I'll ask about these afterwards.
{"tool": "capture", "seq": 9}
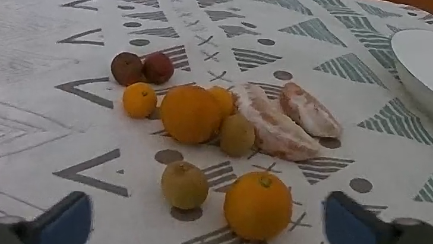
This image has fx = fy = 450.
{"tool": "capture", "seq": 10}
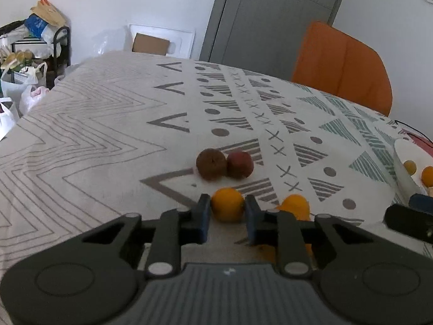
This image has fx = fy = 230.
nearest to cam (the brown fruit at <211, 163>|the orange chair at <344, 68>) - the brown fruit
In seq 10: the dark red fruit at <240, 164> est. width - 23 mm
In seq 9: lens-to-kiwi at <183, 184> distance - 243 mm
